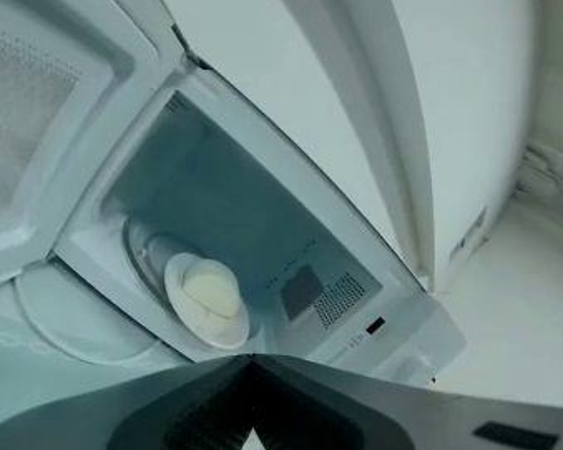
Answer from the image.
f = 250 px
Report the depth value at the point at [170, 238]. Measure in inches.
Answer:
around 14.9 inches
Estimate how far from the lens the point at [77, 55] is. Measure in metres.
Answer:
around 0.096 metres
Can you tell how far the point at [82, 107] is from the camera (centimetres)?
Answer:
around 12.7 centimetres
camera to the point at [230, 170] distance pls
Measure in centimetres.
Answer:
around 46.3 centimetres
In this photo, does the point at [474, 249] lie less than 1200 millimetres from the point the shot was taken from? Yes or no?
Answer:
no
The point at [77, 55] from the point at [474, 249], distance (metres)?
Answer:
around 3.305 metres
